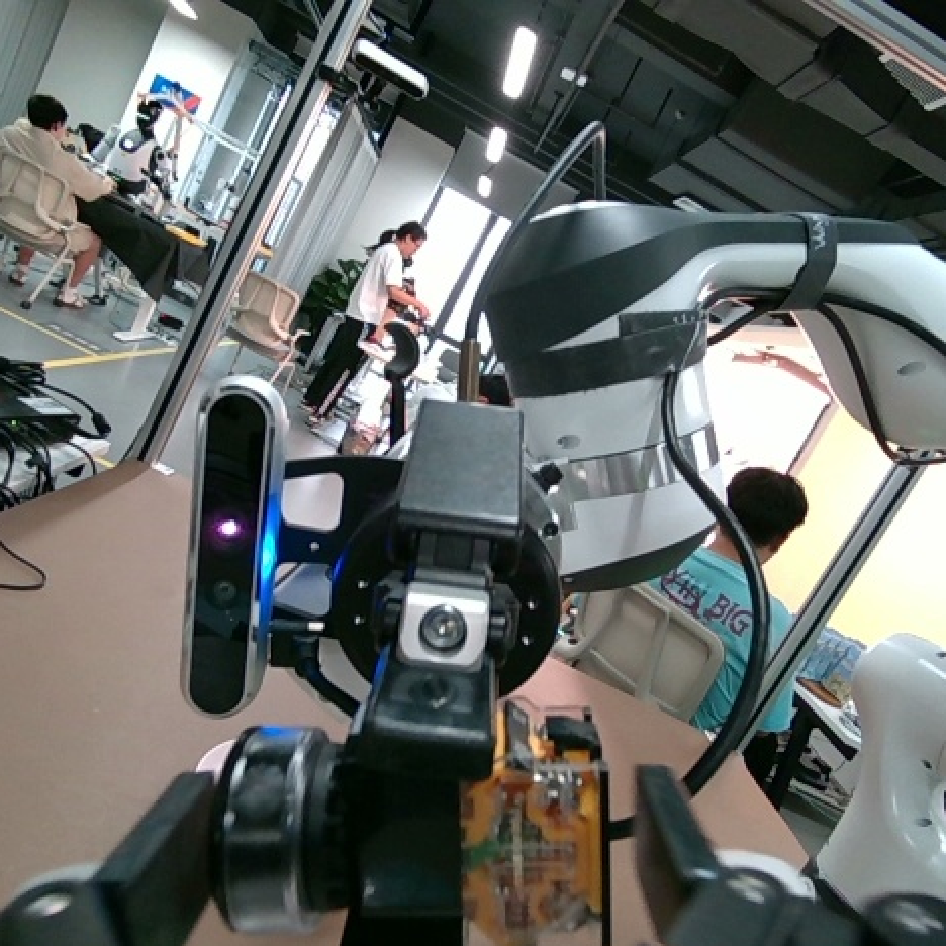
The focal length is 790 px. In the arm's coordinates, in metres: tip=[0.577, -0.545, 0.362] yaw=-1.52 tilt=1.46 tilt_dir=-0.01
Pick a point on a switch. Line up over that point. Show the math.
Switch: pixel (538, 849)
Going straight down, the gripper lands at: (430, 790)
Offset right in the image ≈ 0.021 m
Offset up in the image ≈ -0.012 m
Image right, in the arm's axes = (cos(yaw), sin(yaw)) = (cos(-1.52), sin(-1.52)) = (0.051, -0.999)
Image up, in the arm's axes = (-sin(yaw), cos(yaw)) = (0.999, 0.051)
Move = offset right × image right + offset up × image up = 0.021 × (0.051, -0.999) + (-0.012) × (0.999, 0.051) = (-0.011, -0.022) m
Target = tip + move = (0.577, -0.545) + (-0.011, -0.022) = (0.566, -0.567) m
Distance to move = √((-0.011)² + (-0.022)²) = 0.025 m
Lined up to begin with (within 0.02 m)? 0.025 ≥ 0.02, so no
